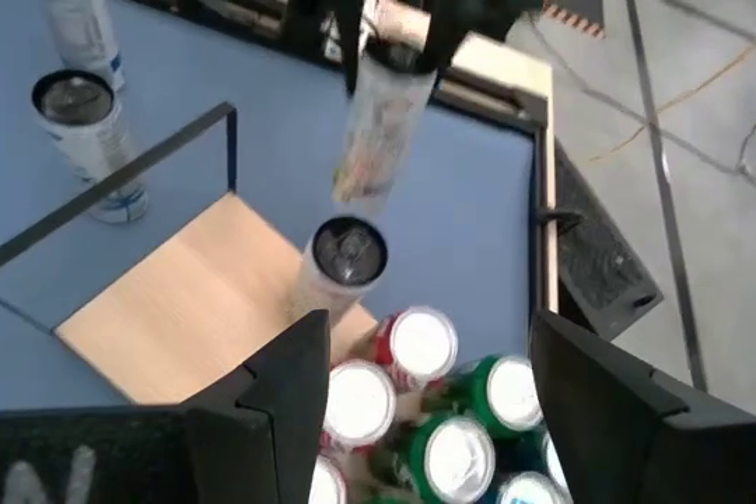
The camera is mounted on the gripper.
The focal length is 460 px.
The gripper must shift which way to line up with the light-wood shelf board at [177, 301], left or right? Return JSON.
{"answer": "left"}
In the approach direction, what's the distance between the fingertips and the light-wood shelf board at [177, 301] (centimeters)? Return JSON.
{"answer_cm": 27.2}
